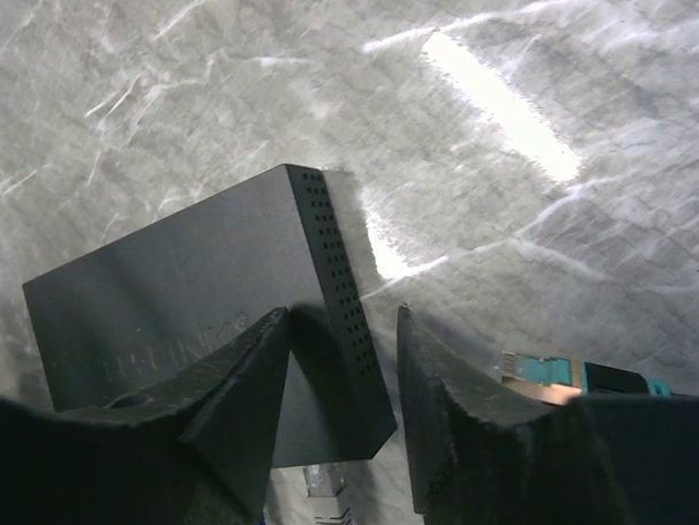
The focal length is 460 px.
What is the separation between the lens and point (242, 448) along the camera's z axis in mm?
84

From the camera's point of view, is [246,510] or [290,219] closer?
[246,510]

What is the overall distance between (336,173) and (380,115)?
26 millimetres

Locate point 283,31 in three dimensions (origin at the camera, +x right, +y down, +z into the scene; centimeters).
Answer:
(-2.5, -8.7, 17.2)

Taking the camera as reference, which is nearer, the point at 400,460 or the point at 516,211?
the point at 516,211

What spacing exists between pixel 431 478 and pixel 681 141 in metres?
0.115

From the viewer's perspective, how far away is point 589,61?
0.422 ft

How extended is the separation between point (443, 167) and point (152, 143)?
13.4 centimetres

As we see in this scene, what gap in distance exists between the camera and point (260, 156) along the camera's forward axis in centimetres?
18.1

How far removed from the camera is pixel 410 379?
9.6 cm

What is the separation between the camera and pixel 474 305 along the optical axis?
0.492 ft

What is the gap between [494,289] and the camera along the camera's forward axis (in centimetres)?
14.7

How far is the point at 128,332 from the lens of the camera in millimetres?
189

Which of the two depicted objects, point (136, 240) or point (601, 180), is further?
point (136, 240)

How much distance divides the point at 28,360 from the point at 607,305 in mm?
299

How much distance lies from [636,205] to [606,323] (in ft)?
0.116

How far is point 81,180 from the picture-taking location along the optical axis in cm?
23.0

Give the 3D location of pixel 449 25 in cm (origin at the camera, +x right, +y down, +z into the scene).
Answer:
(3.2, -7.6, 14.5)

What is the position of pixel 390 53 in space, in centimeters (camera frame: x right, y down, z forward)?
(1.4, -7.1, 15.4)

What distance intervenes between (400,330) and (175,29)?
0.161 m

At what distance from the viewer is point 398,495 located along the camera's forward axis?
16.9cm

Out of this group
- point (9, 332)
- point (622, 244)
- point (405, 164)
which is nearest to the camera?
point (622, 244)

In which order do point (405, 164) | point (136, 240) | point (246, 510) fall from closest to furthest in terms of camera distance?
1. point (246, 510)
2. point (405, 164)
3. point (136, 240)
